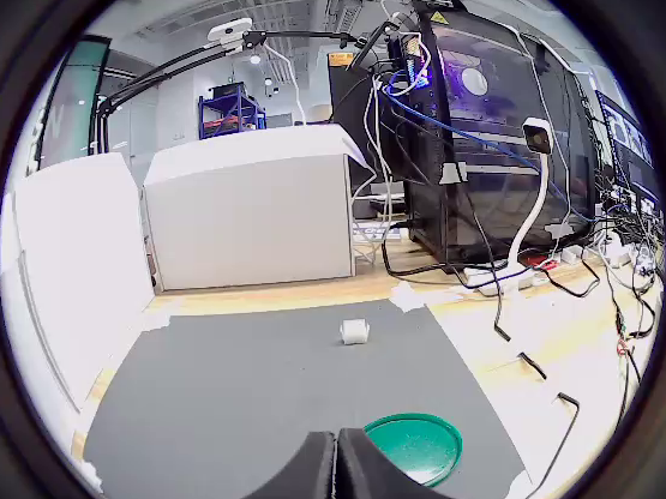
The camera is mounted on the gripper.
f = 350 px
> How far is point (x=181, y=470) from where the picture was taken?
About 6.7in
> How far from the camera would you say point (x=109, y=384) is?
About 10.4in
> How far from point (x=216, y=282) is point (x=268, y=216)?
About 5.7in
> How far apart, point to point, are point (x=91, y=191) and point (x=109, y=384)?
About 10.0in
